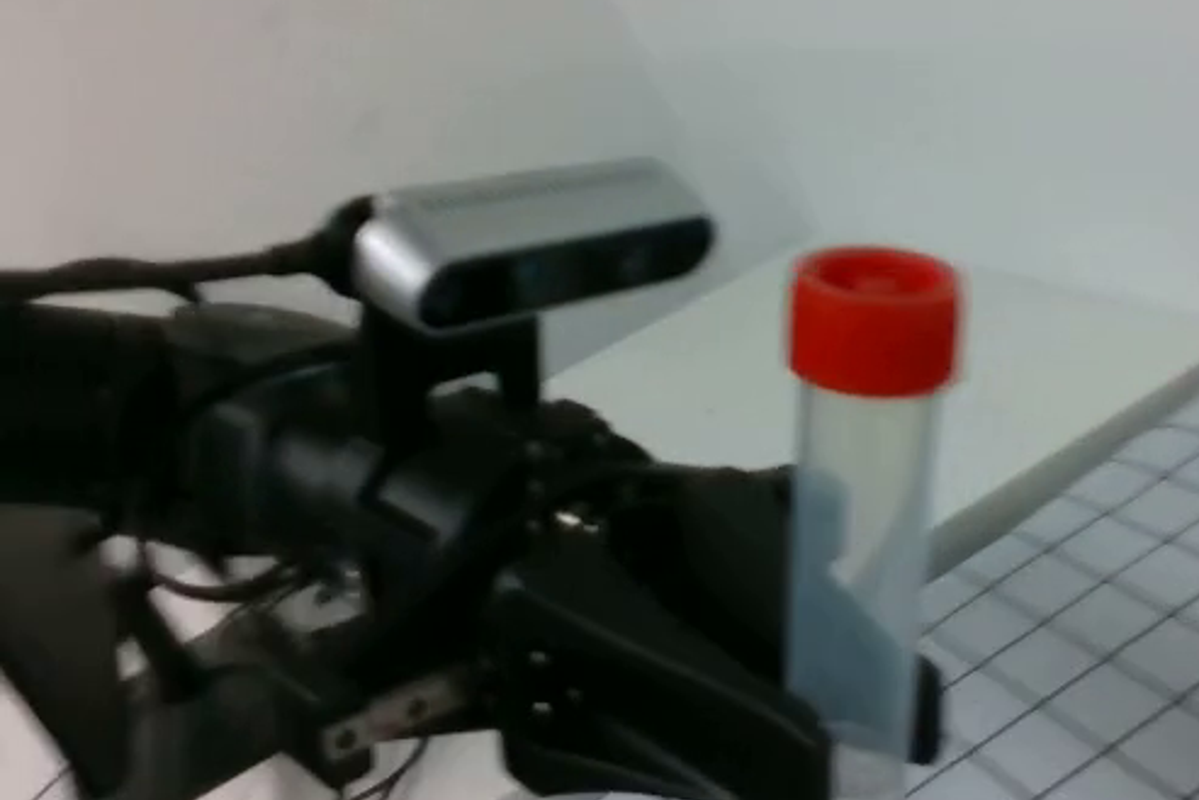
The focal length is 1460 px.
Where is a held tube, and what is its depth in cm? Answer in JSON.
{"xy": [867, 509], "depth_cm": 23.7}
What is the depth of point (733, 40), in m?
1.275
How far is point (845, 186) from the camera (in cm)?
124.1
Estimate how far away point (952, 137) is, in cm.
105.7
